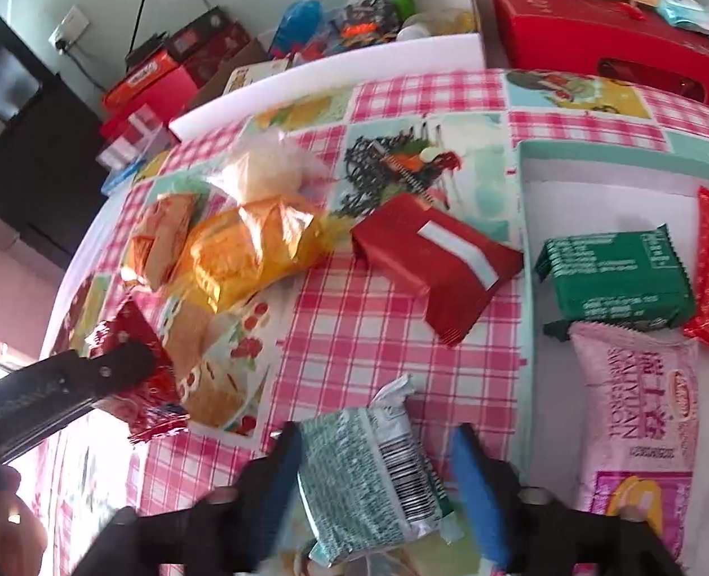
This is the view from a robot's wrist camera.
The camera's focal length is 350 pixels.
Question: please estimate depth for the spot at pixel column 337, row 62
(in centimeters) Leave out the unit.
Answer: 30.2

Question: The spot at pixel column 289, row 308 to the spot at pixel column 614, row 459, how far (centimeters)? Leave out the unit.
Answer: 17.7

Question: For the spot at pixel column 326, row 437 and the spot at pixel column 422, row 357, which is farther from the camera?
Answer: spot at pixel column 422, row 357

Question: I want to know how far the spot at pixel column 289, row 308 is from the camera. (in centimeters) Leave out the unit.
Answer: 20.0

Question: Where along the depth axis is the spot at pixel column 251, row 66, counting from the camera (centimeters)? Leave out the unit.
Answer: 44.8

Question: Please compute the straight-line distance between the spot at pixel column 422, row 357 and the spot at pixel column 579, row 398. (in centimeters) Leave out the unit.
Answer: 7.6

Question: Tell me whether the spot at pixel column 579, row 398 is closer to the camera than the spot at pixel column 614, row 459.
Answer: no

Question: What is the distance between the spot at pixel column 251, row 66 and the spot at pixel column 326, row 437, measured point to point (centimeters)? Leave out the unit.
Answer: 54.3

